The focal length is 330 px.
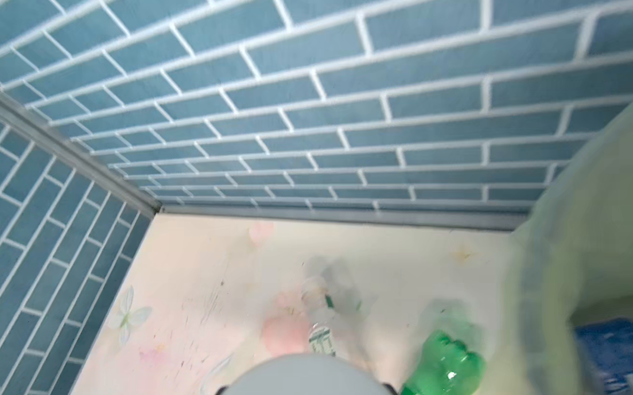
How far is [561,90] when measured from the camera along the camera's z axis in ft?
0.964

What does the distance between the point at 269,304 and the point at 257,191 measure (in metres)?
0.197

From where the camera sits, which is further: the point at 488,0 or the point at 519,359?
the point at 488,0

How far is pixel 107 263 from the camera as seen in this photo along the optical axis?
708 mm

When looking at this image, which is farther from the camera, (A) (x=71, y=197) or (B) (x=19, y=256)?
(A) (x=71, y=197)

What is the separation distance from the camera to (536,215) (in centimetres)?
16.0

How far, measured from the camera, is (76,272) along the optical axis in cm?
65.2

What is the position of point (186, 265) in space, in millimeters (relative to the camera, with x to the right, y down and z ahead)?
(-258, 129, 631)

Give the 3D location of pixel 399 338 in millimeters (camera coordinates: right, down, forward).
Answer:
(105, 171, 420)

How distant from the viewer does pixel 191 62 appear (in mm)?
371

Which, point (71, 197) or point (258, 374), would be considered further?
point (71, 197)

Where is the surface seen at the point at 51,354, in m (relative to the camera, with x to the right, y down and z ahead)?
(-0.527, 0.293, 0.608)

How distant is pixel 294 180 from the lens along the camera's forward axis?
0.537 metres

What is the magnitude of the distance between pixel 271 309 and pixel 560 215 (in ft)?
1.415

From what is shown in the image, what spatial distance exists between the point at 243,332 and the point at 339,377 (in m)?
0.468

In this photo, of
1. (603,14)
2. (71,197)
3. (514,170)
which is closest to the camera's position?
(603,14)

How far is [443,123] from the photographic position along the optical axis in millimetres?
358

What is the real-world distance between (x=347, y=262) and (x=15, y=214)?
601 mm

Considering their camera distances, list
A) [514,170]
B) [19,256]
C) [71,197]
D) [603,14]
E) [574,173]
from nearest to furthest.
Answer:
[574,173]
[603,14]
[514,170]
[19,256]
[71,197]

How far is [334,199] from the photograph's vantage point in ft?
1.838

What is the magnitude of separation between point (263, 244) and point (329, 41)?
14.23 inches

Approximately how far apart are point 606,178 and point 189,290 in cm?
59.7

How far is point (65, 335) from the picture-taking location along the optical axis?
0.630 m
